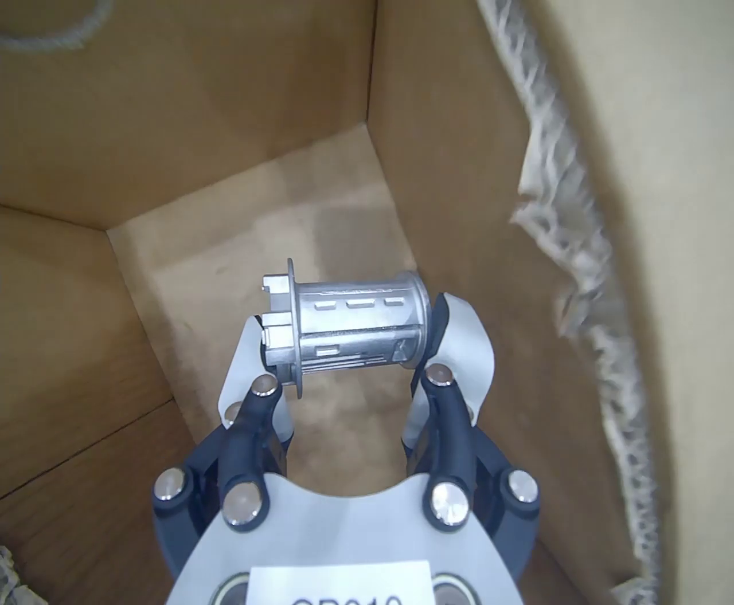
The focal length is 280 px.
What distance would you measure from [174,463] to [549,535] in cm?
24.0

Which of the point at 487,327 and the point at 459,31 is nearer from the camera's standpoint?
the point at 459,31

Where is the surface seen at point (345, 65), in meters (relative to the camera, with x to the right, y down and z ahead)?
(-0.007, -0.133, 0.144)

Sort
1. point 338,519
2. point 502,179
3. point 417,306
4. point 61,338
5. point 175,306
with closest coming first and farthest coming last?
point 338,519 → point 502,179 → point 417,306 → point 61,338 → point 175,306

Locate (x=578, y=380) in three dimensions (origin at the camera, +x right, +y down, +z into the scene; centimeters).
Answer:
(6.5, 2.2, 7.9)

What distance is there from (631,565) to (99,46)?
0.842 ft

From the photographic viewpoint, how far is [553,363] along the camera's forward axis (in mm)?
89

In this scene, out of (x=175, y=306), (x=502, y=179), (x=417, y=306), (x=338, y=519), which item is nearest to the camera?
(x=338, y=519)

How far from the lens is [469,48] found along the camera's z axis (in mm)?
71

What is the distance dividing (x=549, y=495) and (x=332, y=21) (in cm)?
23.8

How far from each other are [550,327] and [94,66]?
0.629ft

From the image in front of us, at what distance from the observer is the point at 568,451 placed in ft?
0.315

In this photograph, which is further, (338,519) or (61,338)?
(61,338)

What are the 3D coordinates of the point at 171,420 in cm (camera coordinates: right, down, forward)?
(-14.2, 8.7, 20.9)

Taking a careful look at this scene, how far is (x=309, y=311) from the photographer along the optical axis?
10.6cm

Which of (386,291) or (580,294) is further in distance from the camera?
(386,291)

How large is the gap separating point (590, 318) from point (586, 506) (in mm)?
77

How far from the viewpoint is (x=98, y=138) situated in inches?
5.08

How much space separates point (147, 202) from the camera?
0.199 m

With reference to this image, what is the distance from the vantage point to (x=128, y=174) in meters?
0.164

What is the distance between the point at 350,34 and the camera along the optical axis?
0.125 metres

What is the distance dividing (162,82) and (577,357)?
193mm

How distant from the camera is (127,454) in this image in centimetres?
16.7
